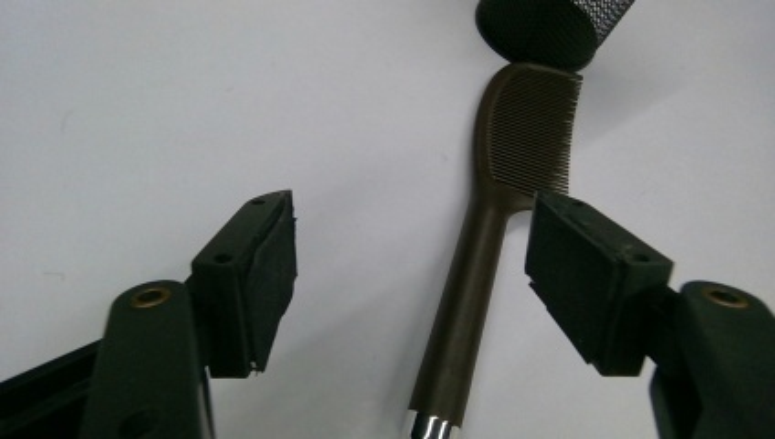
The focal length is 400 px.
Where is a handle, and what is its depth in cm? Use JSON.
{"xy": [439, 397], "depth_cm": 13.2}
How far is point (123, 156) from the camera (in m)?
0.173
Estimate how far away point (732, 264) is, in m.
0.204
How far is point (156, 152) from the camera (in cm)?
17.6
